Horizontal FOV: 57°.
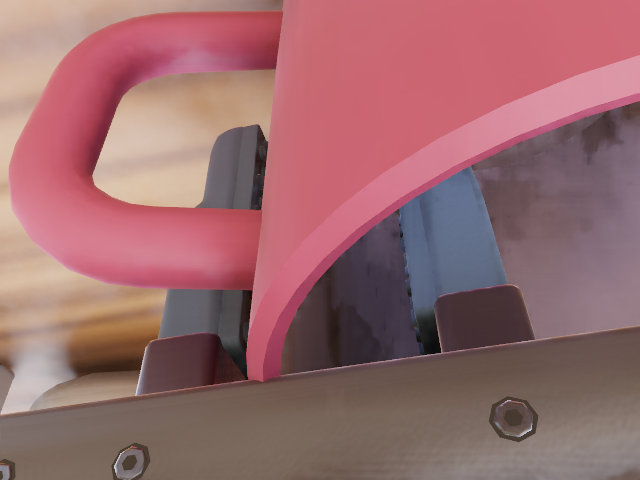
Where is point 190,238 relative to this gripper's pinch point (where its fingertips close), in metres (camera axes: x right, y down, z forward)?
(-0.021, 0.014, -0.058)

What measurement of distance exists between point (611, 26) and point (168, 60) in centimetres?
8.2

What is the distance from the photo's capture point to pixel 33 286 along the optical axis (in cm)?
20.4

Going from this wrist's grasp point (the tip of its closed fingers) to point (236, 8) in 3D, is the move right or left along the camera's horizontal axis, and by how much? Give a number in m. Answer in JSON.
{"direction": "left", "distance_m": 0.023}

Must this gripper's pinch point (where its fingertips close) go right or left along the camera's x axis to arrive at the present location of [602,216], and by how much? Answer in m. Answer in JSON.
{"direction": "right", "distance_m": 0.060}

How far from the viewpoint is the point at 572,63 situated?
42mm

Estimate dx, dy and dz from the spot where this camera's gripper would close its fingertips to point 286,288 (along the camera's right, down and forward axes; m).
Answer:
(-0.008, 0.019, -0.073)

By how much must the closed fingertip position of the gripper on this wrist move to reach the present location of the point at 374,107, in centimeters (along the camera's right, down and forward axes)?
(0.0, 0.2, -7.6)

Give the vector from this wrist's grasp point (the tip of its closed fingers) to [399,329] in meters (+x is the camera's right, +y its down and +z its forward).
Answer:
(0.012, 0.033, -0.010)

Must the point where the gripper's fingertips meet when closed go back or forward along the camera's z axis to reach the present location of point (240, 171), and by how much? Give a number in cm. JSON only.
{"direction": "back", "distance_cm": 2.1}

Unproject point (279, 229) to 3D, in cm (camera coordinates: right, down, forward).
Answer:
(-0.4, -0.1, 6.2)

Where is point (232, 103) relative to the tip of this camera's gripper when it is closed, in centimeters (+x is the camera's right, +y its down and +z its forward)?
(-2.7, -2.1, 1.9)

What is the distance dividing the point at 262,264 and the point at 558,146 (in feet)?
0.376

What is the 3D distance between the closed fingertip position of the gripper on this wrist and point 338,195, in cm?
8.0

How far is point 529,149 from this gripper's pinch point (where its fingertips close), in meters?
0.057

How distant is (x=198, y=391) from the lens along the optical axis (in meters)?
0.072

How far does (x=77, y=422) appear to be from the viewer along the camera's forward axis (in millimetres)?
73

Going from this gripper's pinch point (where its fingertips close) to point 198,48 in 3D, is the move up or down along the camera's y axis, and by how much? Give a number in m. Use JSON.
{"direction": "up", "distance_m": 0.021}

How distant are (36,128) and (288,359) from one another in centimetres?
4.8

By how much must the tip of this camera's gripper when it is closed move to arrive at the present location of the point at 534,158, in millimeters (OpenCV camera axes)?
(52, -7, 25)
